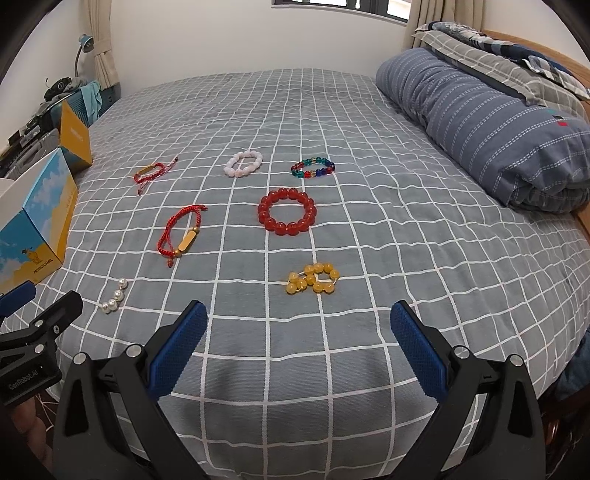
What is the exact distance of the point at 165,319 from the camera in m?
0.17

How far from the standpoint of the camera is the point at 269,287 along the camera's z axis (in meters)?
0.21

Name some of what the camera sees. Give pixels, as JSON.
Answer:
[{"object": "multicolored bead bracelet", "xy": [312, 167]}, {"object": "red bead bracelet", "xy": [287, 212]}, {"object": "pink bead bracelet", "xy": [243, 163]}, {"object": "yellow bead bracelet", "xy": [313, 278]}, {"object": "rolled striped quilt", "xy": [486, 122]}]

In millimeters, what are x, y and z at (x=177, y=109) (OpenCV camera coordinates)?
(-472, -501, 669)

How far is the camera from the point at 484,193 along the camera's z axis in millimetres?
320

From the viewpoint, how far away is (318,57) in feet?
2.88

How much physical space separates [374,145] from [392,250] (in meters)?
0.30

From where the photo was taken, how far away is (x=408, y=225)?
0.27 metres

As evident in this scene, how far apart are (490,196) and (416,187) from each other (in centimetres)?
18.5

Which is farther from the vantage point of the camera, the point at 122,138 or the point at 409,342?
the point at 122,138

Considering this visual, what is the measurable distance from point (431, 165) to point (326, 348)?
0.41 m

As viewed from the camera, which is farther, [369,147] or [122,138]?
[122,138]

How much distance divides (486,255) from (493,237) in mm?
51

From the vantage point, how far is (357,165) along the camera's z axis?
1.207 feet

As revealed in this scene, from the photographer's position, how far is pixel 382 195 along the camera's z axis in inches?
12.01

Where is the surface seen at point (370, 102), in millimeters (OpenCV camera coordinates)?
(270, -538, 742)

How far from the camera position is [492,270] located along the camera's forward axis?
0.22 metres
